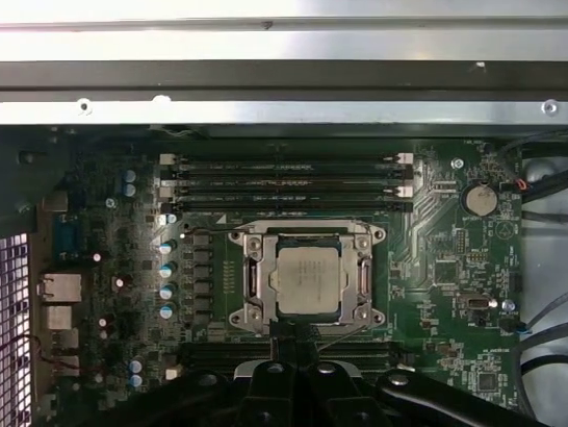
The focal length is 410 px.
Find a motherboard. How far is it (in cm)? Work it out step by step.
Position in the image: (194, 244)
Edges: (42, 282), (520, 282)
Apparent size = 520 - 42 = 478 px
Real size: about 30.7 cm
Depth = focal length * real size / apparent size = 410 * 30.7 / 478 = 26.3 cm
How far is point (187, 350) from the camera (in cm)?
27.5
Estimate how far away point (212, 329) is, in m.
0.278
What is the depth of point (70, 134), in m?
0.222
